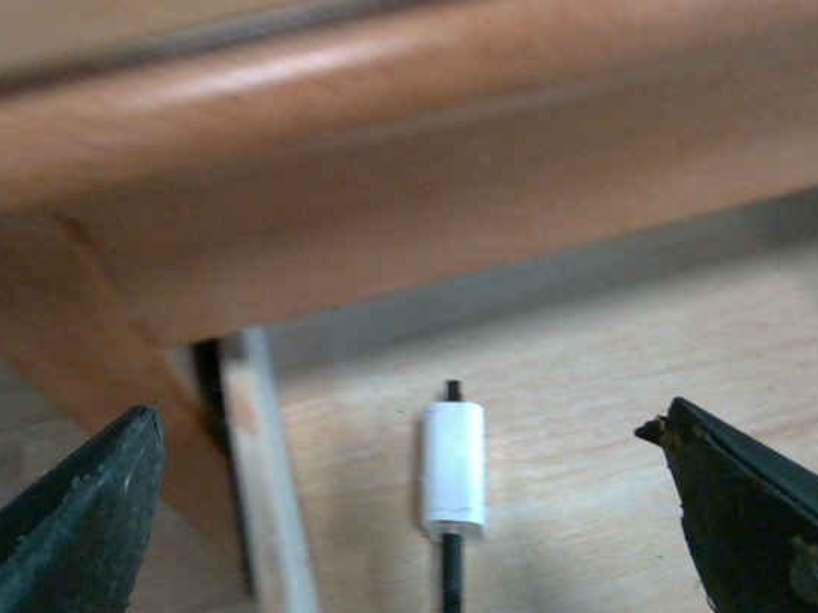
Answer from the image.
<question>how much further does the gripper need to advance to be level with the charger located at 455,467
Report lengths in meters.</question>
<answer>0.093</answer>
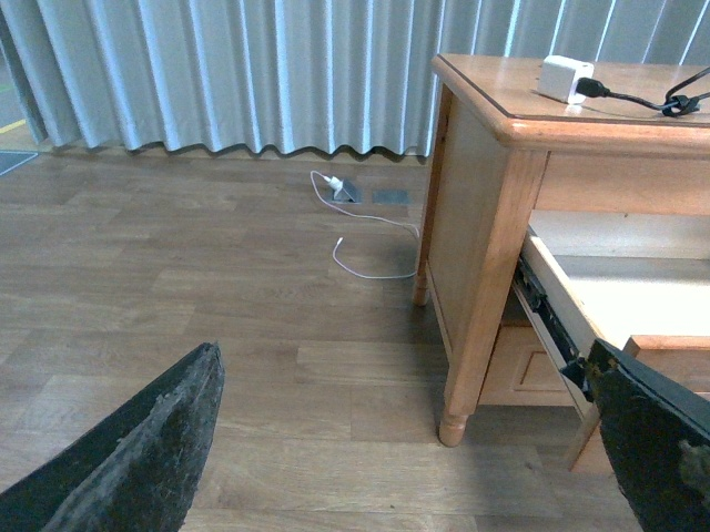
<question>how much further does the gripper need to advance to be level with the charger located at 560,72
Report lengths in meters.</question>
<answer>0.395</answer>
